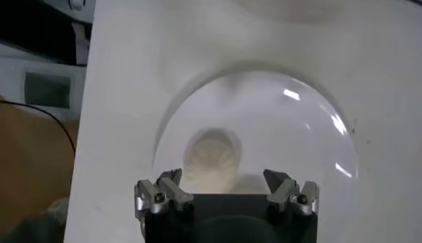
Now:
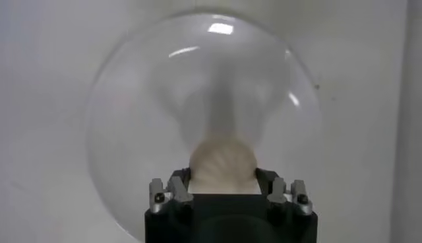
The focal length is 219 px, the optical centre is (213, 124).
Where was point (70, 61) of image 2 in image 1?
[146, 119]
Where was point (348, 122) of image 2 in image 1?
[365, 173]
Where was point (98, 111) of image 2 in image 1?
[165, 158]
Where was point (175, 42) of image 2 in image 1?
[225, 107]
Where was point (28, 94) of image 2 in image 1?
[115, 142]
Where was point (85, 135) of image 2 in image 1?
[153, 175]
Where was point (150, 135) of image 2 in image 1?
[201, 177]
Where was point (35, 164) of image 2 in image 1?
[115, 195]
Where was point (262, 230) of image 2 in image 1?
on the gripper
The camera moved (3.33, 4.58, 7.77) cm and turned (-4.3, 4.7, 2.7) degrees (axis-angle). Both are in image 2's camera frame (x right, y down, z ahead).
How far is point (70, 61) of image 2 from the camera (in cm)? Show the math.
Same point in image 1: (146, 119)
Lens distortion: small
Without the rotation = (146, 119) rotated by (4.3, -4.7, -2.7) degrees = (125, 106)
Disparity in x = 125 - 70 = 55 px
Pixels from centre = 125 - 213 = -88 px
Depth = (focal length * move right - pixels from centre * move ahead) / disparity = (219 * 3.33 - (-88) * 7.77) / 55 = (729.27 - (-683.76)) / 55 = 1413.03 / 55 = 25.7 cm
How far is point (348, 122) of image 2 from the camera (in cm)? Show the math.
Same point in image 1: (365, 173)
Lens distortion: small
Without the rotation = (365, 173) rotated by (4.3, -4.7, -2.7) degrees = (340, 148)
Disparity in y = 148 - 122 = 26 px
Pixels from centre = 148 - 124 = 24 px
Depth = (focal length * move down - pixels from centre * move ahead) / disparity = (219 * 4.58 - 24 * 7.77) / 26 = (1003.02 - 186.48) / 26 = 816.54 / 26 = 31.4 cm
